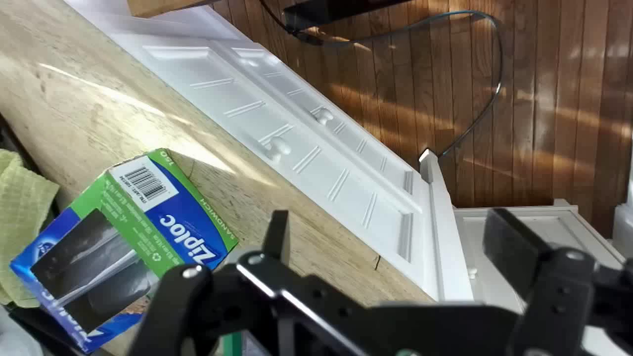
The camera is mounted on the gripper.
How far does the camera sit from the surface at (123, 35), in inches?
about 15.0 in
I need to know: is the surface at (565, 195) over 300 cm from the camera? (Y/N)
N
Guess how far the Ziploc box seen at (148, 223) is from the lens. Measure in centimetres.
about 31.7 cm
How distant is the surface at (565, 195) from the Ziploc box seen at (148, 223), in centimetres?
about 131.3 cm
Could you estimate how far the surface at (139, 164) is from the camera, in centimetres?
about 34.2 cm
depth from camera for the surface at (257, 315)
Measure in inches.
about 4.6 in
